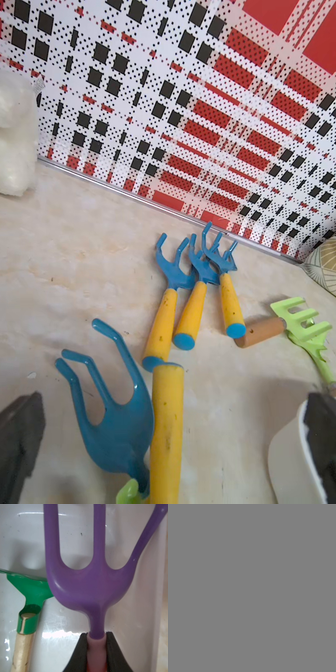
With respect to the fingers, the green rake at [30, 590] is located on the left.
In my own camera frame, to point at the green rake at [30, 590] I have to go up.
The axial distance from the jaws to the green rake at [30, 590] is 0.02 metres.
